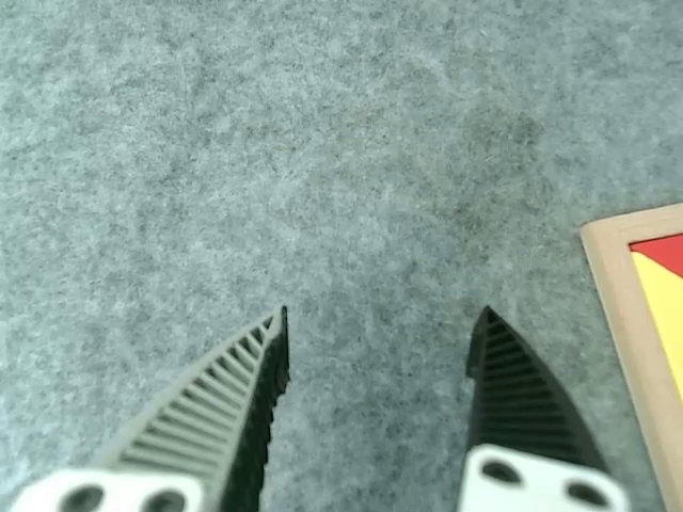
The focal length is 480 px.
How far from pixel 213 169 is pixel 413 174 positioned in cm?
6.8

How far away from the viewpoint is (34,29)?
0.574 feet

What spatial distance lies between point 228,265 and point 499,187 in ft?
0.31

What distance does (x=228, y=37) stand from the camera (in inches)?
6.93

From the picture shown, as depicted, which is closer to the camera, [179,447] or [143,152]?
[179,447]

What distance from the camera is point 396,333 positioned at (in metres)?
0.15

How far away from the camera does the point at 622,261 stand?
0.15 m

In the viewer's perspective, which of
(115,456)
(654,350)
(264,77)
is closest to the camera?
(115,456)

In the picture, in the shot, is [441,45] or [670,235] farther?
[441,45]

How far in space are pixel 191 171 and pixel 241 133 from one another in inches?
0.85

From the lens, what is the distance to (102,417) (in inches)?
5.79

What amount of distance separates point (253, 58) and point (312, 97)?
26mm

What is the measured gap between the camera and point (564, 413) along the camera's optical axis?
8.7cm

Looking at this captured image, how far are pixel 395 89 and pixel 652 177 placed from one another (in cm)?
9.3

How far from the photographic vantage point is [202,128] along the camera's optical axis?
0.550 ft

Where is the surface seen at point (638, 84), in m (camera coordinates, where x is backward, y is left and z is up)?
(-0.172, -0.107, 0.062)

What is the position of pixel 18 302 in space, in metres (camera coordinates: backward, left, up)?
(-0.154, 0.102, -0.014)

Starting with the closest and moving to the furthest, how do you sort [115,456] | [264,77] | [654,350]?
1. [115,456]
2. [654,350]
3. [264,77]

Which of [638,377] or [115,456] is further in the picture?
[638,377]

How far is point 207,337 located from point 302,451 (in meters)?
0.05

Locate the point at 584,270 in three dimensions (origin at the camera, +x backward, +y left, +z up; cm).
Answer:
(-15.8, -7.9, -0.4)

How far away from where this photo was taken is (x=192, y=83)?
17.1 cm

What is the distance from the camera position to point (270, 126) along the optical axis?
0.552 ft
